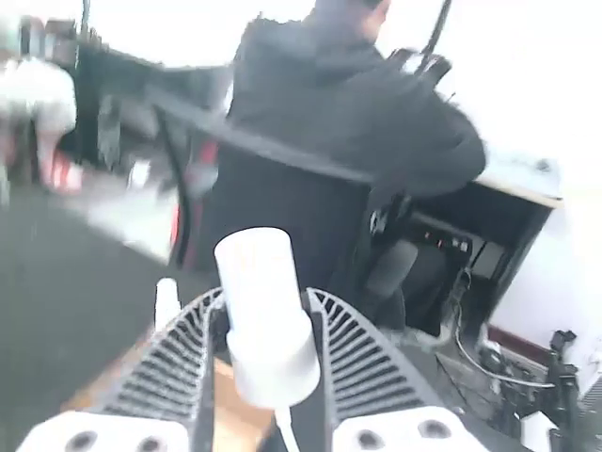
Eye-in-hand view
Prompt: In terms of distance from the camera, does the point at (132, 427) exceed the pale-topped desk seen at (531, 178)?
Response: No.

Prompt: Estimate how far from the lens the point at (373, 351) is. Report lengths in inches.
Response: It's about 4.0 inches away.

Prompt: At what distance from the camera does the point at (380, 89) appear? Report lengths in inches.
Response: The depth is 25.7 inches.

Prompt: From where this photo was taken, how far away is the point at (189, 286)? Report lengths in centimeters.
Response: The depth is 57.1 centimeters.

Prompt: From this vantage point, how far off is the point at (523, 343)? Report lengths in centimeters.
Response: 151.9 centimeters, roughly.

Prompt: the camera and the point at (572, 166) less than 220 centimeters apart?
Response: Yes.

